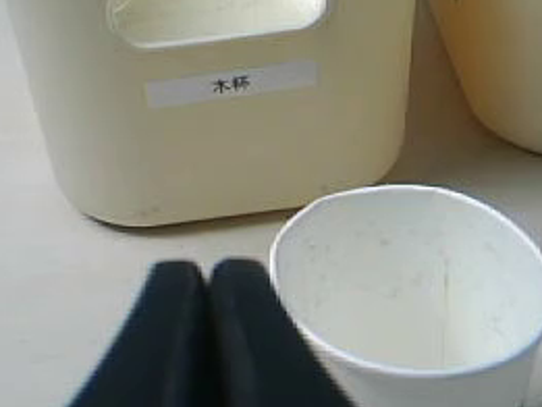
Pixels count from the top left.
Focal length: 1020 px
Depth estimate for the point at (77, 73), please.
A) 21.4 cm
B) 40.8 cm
B)

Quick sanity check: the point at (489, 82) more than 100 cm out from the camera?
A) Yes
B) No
B)

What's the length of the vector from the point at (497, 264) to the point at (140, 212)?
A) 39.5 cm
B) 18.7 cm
B)

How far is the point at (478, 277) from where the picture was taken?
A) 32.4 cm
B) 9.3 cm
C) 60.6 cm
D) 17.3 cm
A)

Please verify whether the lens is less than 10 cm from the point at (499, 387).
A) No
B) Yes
A)

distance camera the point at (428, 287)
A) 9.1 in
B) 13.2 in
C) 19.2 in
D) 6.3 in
B)

